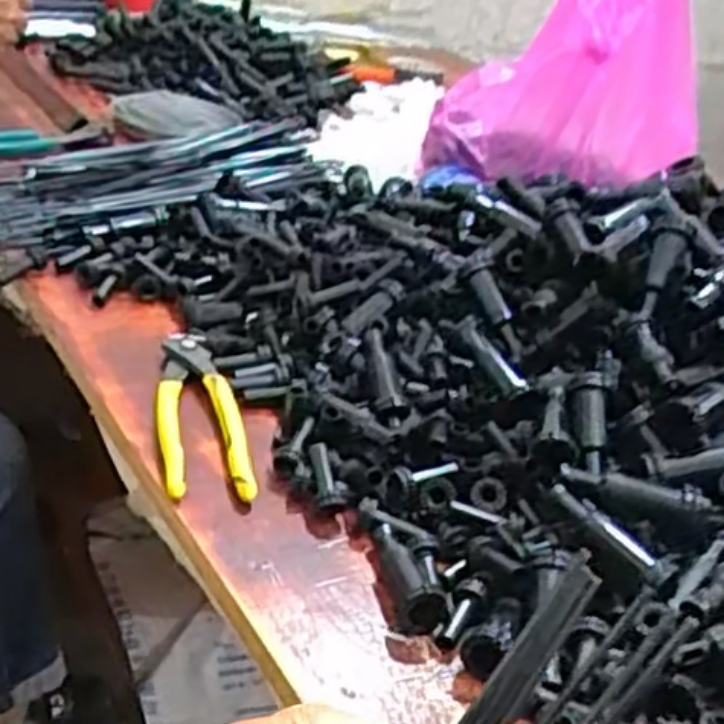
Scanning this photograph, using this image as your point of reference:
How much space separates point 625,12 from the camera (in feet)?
2.81

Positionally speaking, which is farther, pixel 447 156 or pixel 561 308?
pixel 447 156

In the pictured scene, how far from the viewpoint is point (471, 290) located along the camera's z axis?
668mm

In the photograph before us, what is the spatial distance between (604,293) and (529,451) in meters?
0.13

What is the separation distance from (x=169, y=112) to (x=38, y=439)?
2.827 ft

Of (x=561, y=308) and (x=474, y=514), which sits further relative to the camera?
(x=561, y=308)

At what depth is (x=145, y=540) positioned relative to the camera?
1642 millimetres

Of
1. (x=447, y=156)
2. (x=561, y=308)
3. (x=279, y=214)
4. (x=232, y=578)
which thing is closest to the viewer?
(x=232, y=578)

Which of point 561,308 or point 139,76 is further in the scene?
point 139,76

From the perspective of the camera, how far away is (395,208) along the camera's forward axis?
82.9 centimetres

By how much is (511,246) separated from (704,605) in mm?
303

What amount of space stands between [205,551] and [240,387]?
0.528 feet

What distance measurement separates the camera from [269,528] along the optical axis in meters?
0.53

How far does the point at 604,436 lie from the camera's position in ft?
1.79

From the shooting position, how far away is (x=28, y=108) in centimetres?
109.0

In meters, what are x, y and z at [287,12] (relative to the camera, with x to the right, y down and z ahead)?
(-0.132, -0.576, 1.808)

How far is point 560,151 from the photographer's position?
91.6cm

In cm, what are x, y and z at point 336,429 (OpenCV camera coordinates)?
(-1.5, 3.8, 56.8)

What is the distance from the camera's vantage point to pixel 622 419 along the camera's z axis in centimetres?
55.5

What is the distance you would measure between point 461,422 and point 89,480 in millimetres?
1366

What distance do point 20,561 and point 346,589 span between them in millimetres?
646

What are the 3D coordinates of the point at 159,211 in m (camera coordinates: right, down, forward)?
(-0.161, -0.117, 0.815)

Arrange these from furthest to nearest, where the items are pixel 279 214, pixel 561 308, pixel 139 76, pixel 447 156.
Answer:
pixel 139 76 → pixel 447 156 → pixel 279 214 → pixel 561 308
